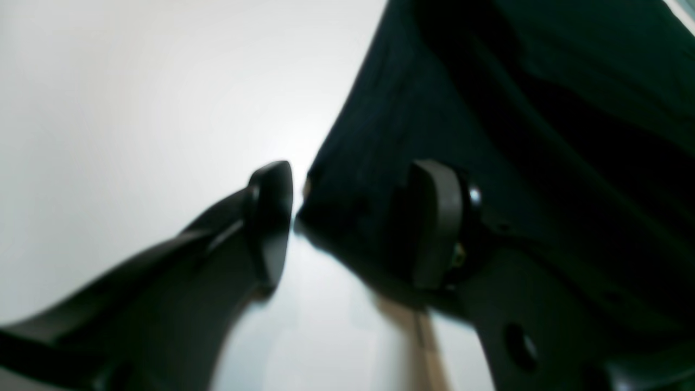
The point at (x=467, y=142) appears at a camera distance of 6.4in.
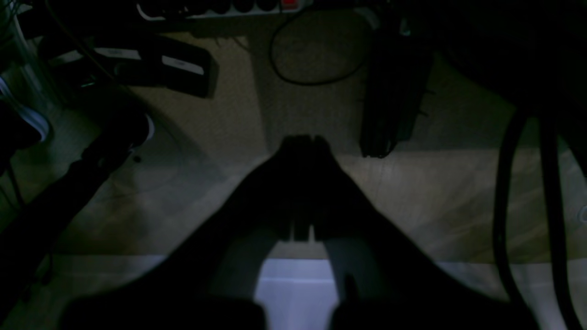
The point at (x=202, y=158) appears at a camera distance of 27.7in.
